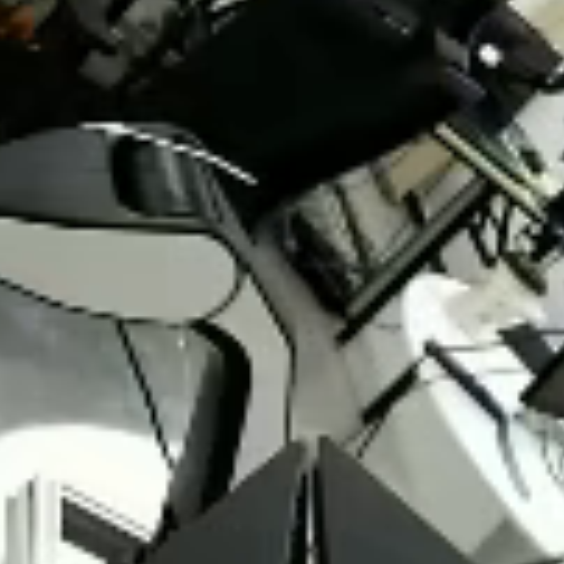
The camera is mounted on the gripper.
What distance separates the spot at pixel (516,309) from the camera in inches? about 84.0 in
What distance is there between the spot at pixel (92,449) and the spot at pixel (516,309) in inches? about 46.6 in
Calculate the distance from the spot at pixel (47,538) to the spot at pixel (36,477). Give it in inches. about 2.5 in
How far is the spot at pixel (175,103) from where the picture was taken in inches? about 81.4 in
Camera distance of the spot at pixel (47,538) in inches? about 36.7 in
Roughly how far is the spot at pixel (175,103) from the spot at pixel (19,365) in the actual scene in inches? about 40.9 in
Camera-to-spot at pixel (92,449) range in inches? about 42.4 in
